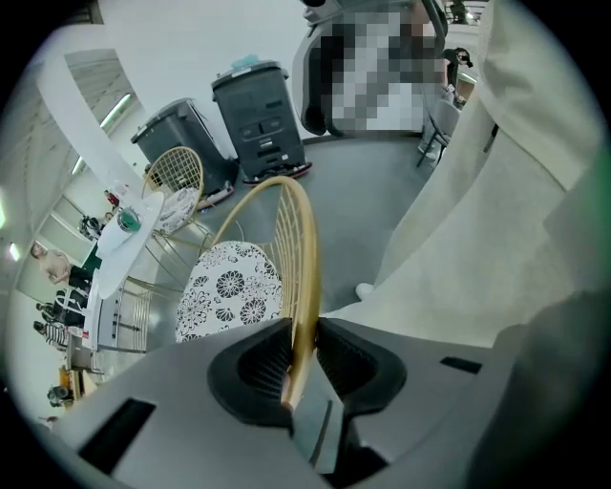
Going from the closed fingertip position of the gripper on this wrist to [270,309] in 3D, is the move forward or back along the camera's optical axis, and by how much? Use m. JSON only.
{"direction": "forward", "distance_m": 0.246}

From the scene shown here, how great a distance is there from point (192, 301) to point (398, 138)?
2678 mm

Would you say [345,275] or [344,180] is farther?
[344,180]

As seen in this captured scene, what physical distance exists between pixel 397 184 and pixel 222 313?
1552 mm

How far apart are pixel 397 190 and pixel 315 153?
1019mm

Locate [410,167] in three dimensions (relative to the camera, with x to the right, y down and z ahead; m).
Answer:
(1.146, -0.855, 1.242)

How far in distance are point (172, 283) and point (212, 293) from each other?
1.108m

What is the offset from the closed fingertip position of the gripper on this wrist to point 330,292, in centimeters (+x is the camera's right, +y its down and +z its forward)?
(14.7, 22.9, 73.2)

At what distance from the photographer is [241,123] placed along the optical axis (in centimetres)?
86.9

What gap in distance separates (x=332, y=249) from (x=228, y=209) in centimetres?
108.5

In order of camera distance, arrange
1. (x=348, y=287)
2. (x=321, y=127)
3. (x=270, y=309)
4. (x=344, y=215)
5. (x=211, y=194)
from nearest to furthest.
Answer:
(x=321, y=127), (x=270, y=309), (x=348, y=287), (x=344, y=215), (x=211, y=194)

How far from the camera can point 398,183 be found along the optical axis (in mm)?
1152

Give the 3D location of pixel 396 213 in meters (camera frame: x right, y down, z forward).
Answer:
(0.722, -0.260, 1.015)

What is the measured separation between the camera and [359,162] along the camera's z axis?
1.354m

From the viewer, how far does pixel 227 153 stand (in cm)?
140.0

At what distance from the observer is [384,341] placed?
0.200 ft

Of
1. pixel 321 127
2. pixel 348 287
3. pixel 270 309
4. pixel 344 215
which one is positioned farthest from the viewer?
pixel 344 215

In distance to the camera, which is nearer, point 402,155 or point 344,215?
point 344,215

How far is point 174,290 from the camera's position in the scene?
0.948 m

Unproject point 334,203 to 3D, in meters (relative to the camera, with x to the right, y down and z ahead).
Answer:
(0.239, -0.346, 1.134)

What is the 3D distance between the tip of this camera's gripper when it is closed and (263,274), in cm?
32.1

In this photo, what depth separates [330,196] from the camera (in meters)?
1.179

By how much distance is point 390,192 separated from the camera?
1115mm

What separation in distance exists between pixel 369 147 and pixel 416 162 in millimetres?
587

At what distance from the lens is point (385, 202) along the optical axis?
107.3cm

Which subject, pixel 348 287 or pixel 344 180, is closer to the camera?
pixel 348 287

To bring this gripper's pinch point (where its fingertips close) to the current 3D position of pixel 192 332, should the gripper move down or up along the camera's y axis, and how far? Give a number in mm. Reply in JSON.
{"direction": "down", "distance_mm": 188}
